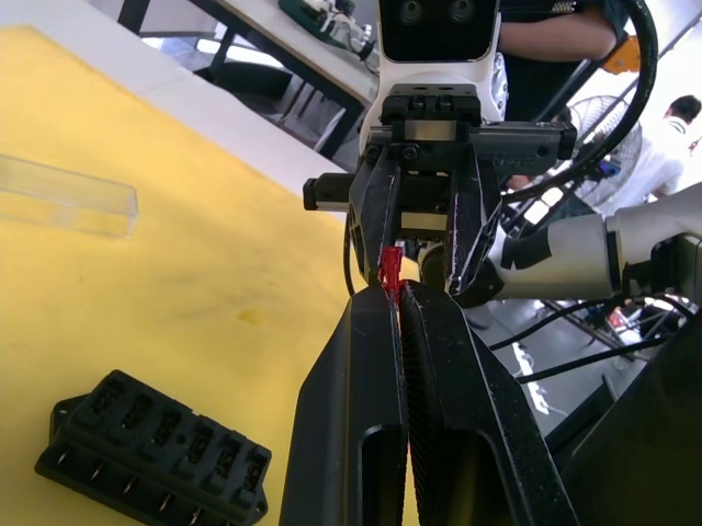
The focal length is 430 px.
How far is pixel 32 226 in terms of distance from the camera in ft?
0.865

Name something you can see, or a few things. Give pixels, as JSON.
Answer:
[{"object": "clear cover", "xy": [67, 197]}]

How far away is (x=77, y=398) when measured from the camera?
199 millimetres

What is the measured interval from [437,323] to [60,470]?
0.180 m

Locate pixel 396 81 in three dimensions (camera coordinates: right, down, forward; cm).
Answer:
(1.8, -7.4, 17.8)

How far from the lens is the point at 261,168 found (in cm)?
52.1

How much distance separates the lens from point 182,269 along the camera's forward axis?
1.021 ft

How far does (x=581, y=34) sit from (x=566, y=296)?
33.84 inches

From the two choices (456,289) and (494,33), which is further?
(494,33)

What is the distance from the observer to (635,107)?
166mm

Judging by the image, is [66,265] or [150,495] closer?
[150,495]

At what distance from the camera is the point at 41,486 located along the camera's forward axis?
173 millimetres

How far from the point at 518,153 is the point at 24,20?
55.2cm

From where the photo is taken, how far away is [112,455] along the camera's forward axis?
0.575ft

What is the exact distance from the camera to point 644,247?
12.29 inches

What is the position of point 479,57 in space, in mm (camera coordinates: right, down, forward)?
(49, -79, 167)

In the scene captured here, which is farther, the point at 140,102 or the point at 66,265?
the point at 140,102

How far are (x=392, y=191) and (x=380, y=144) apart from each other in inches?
1.21
